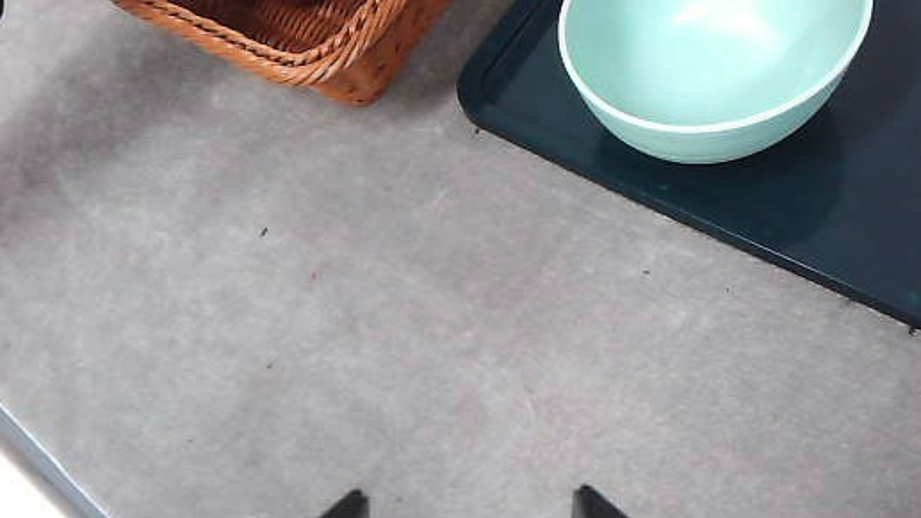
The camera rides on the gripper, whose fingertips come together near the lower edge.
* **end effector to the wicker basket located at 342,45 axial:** 285 mm
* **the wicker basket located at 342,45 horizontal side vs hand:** left
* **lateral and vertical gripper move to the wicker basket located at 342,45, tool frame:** left by 57 mm and up by 58 mm
